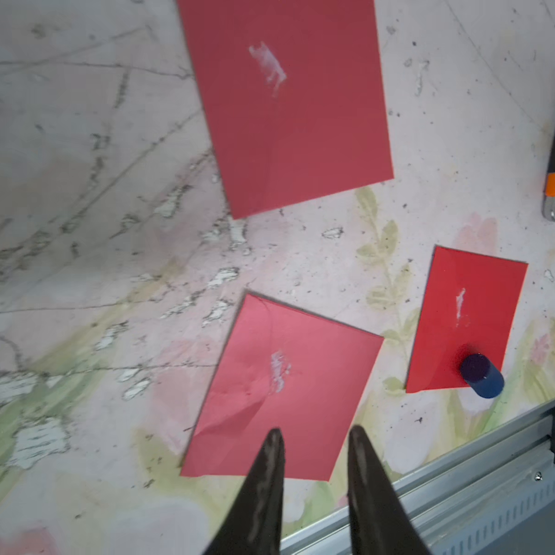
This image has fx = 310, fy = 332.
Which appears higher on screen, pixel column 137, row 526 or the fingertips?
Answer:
the fingertips
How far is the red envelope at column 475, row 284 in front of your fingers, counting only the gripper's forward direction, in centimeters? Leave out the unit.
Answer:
16.2
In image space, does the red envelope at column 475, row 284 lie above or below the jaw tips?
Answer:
above
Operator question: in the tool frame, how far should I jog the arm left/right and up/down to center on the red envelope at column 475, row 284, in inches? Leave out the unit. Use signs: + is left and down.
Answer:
(-5.2, 1.5)
